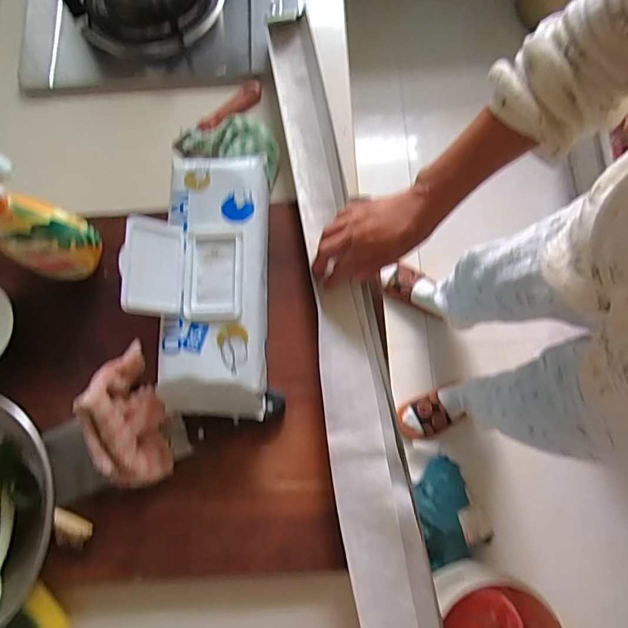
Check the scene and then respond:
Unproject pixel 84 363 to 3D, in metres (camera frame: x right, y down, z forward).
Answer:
(-0.284, 0.061, 0.560)

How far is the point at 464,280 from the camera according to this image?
2.961 ft

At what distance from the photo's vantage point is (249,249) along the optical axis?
49.3 centimetres

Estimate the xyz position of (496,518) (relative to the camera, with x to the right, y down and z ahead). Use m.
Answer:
(0.476, 0.533, 1.181)

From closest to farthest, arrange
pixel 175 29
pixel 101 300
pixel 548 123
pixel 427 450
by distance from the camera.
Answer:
1. pixel 548 123
2. pixel 101 300
3. pixel 175 29
4. pixel 427 450

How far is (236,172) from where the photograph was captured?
0.518 m

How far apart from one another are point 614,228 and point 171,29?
0.655 m

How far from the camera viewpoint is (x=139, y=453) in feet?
1.617

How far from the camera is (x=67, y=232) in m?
0.501

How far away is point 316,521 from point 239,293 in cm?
26.0

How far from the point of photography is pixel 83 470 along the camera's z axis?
51.2 cm

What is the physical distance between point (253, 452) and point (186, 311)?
0.566 ft

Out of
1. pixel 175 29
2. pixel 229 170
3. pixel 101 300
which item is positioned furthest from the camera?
pixel 175 29

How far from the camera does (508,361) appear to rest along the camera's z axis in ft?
4.251

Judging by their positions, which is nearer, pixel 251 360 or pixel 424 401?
pixel 251 360

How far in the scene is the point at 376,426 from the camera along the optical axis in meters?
0.487

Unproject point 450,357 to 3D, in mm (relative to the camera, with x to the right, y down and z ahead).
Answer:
(399, 128, 1321)

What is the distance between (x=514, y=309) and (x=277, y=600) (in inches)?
20.09

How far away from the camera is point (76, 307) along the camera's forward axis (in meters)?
0.568

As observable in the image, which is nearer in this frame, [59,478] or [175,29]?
[59,478]

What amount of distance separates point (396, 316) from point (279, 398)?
0.857 meters

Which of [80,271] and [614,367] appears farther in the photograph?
[80,271]

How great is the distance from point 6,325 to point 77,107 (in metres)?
0.350
